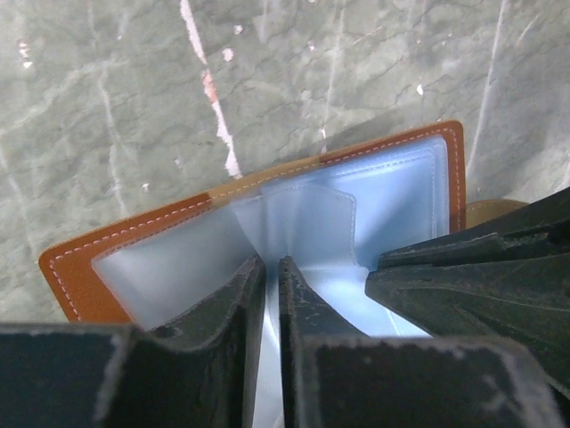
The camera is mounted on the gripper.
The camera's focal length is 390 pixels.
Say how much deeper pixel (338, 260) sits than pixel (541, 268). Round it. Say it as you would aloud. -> six centimetres
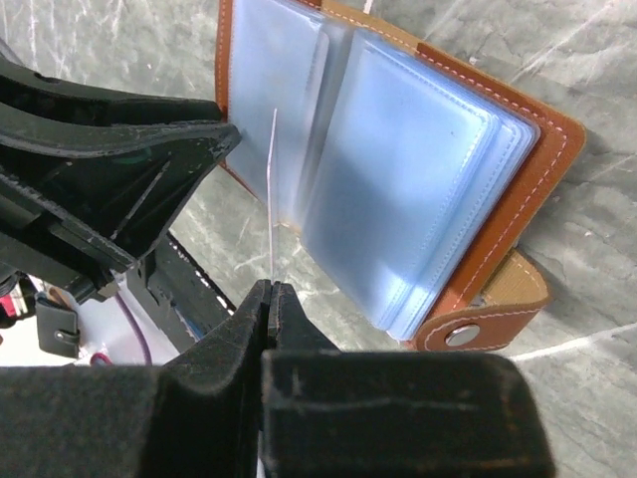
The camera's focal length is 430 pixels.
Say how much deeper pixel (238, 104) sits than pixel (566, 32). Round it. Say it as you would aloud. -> nine centimetres
